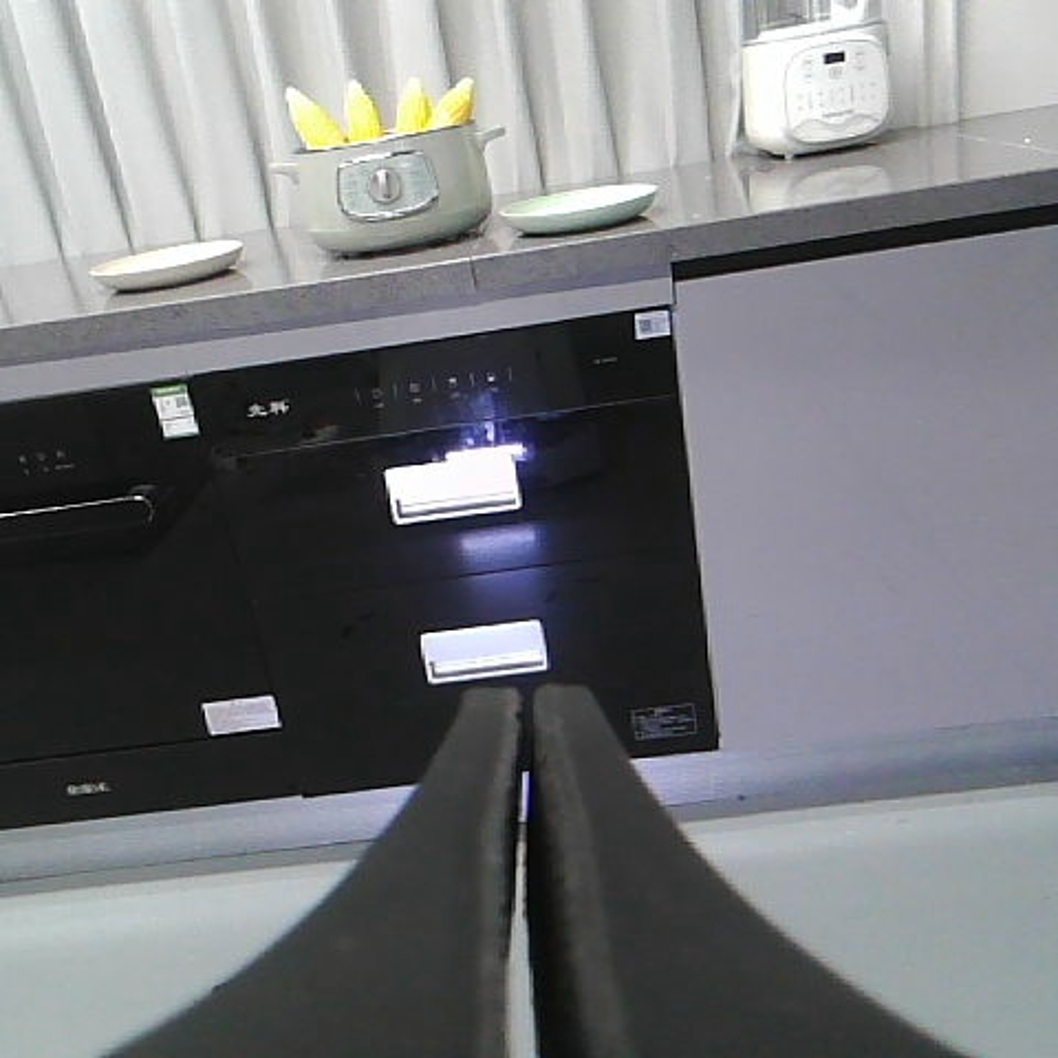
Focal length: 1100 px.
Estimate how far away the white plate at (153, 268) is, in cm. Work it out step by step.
True size: about 18.1 cm
Opposite edges: (97, 280), (242, 251)
Size in the image = sqrt((242 - 97)^2 + (280 - 251)^2) = 148 px
Distance from the camera = focal length * true size / size in the image = 1100 * 18.1 / 148 = 134.5 cm
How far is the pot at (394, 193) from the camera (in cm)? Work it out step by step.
True size: about 12.4 cm
Opposite edges: (386, 138), (402, 244)
Size in the image = sqrt((402 - 386)^2 + (244 - 138)^2) = 107 px
Distance from the camera = focal length * true size / size in the image = 1100 * 12.4 / 107 = 127.5 cm
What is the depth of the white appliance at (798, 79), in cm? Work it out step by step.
True size: about 20.9 cm
Opposite edges: (743, 79), (889, 79)
Size in the image = 889 - 743 = 146 px
Distance from the camera = focal length * true size / size in the image = 1100 * 20.9 / 146 = 157.5 cm
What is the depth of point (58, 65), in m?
1.790
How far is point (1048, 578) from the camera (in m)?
1.394
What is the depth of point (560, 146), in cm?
183.2
